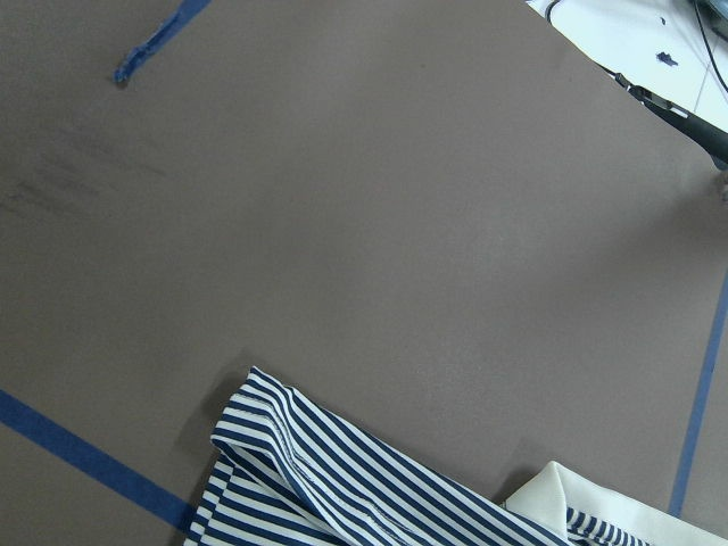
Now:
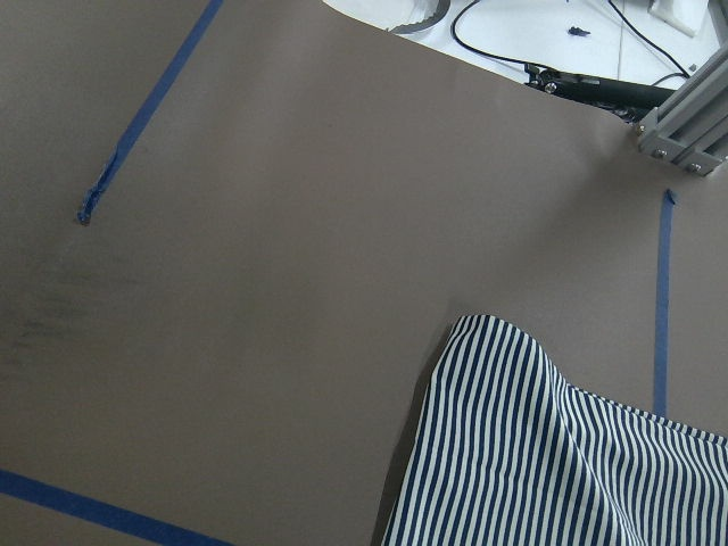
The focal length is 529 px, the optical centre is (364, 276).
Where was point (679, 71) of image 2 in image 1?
out of view
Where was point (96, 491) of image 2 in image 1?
[59, 413]
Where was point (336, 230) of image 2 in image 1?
[403, 185]
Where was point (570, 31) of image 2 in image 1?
[659, 55]
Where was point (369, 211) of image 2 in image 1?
[443, 175]
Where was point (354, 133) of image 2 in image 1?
[446, 83]
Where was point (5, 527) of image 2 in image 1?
out of view
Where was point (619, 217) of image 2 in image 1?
[688, 263]
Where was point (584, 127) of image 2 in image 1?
[675, 157]
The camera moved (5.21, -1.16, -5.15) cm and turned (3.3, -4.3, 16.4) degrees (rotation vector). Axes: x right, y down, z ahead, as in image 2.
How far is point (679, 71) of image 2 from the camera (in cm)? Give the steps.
Same point in image 1: out of view, so can't triangulate
Estimated depth ≈ 67.6 cm
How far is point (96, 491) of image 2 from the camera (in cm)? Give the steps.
Same point in image 1: (59, 413)
Lens distortion: small
Without the rotation = (59, 413) rotated by (-3.3, 4.3, -16.4) degrees = (157, 514)
Shift in x = 157 - 96 = 61 px
Pixels from centre = 157 - 364 = -207 px
Depth = (focal length · move right - pixels from centre · move ahead) / shift = (529 · 5.21 - (-207) · (-5.15)) / 61 = (2756.09 - 1066.05) / 61 = 1690.04 / 61 = 27.7 cm
